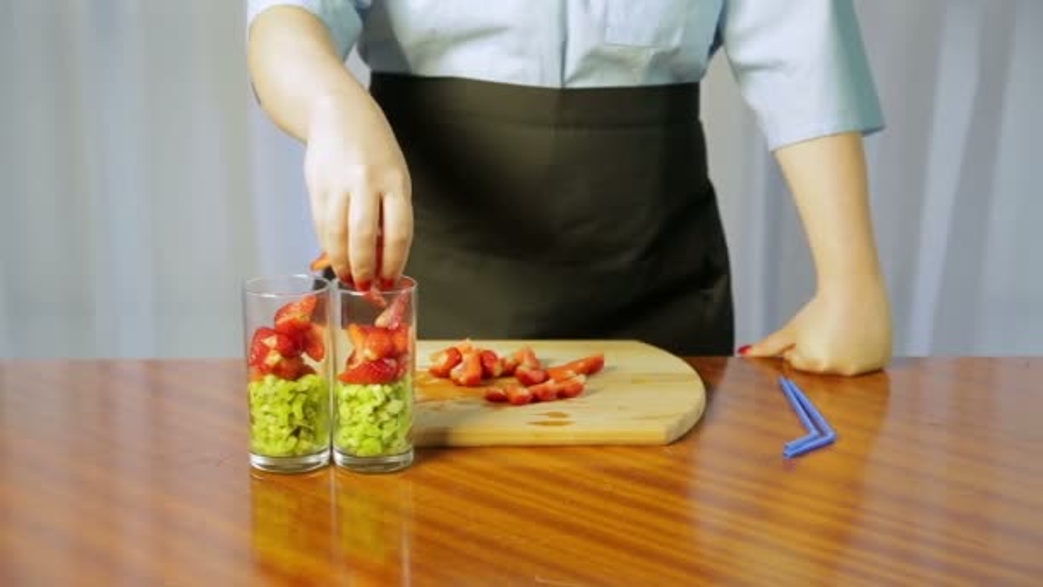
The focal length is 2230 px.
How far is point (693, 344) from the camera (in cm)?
227.4
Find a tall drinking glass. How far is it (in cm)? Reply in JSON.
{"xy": [287, 371], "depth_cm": 169.3}
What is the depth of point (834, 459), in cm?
175.4
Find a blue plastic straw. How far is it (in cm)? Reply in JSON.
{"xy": [813, 417], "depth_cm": 185.1}
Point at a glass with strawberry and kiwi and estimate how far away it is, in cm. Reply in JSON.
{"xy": [374, 376], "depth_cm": 168.8}
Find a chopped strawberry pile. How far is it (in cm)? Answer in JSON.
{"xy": [515, 368], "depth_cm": 193.7}
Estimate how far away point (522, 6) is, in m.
2.113
